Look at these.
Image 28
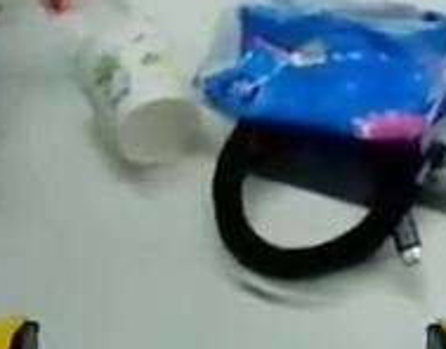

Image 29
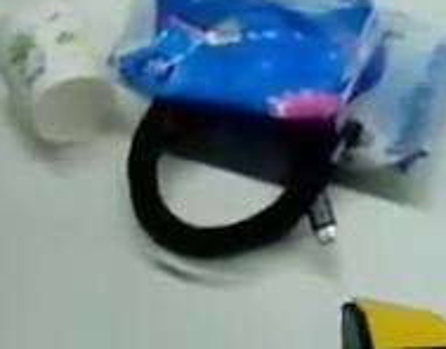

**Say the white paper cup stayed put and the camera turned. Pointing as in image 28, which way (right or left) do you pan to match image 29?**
right

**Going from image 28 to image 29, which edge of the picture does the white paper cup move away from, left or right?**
right

